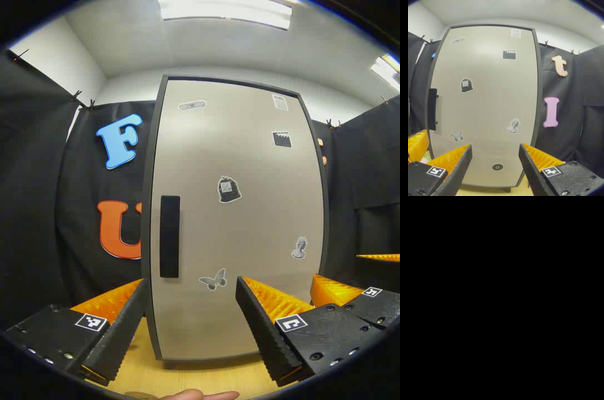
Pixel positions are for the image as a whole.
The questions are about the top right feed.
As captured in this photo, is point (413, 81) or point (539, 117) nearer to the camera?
point (539, 117)

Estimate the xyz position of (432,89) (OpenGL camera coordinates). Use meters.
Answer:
(-0.214, 0.035, -0.243)

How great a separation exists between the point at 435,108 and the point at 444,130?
89mm

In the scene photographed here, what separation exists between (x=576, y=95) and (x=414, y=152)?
3.602ft

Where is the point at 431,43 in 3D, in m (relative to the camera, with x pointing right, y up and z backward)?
(-0.854, 0.793, -0.801)

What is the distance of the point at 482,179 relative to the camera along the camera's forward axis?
0.880 ft

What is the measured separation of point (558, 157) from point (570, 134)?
0.325m

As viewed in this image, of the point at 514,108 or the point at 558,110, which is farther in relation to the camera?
the point at 558,110

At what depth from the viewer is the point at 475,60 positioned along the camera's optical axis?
301mm

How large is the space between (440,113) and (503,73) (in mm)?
247

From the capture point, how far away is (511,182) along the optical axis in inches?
10.99

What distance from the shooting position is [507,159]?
28.6cm

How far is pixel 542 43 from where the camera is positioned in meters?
0.983

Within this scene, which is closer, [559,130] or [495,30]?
[495,30]

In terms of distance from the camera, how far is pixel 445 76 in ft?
0.934

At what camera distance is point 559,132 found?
880 mm

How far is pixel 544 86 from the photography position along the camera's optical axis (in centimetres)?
92.7
